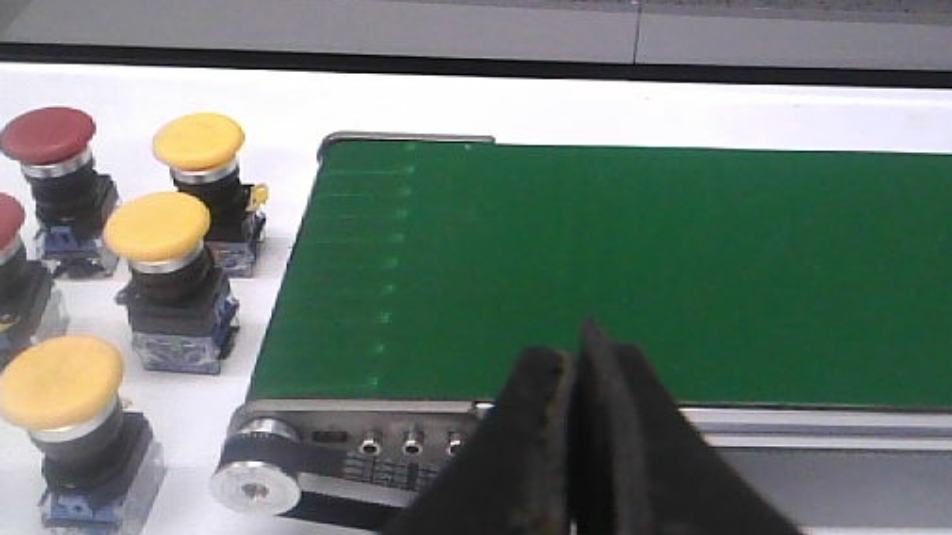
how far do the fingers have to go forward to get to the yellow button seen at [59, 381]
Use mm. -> About 173 millimeters.
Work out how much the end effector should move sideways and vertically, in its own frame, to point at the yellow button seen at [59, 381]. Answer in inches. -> Move 6.6 inches to the left and 3.7 inches down.
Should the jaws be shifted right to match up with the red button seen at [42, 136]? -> No
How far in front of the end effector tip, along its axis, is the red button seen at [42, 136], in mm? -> 296 millimeters more.
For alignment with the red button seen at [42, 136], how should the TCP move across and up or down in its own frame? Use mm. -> Aligning the claw with the red button seen at [42, 136] in gripper coordinates takes 226 millimeters to the left and 46 millimeters down.
